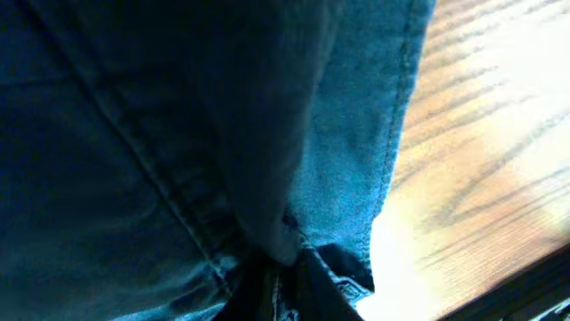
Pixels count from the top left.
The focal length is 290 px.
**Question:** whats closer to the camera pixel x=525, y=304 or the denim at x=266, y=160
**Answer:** The denim at x=266, y=160

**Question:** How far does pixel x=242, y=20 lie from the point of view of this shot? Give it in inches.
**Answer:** 2.4 inches

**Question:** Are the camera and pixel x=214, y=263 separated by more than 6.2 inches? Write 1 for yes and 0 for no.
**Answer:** 0

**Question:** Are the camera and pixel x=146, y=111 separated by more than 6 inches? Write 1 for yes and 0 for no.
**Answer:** 0

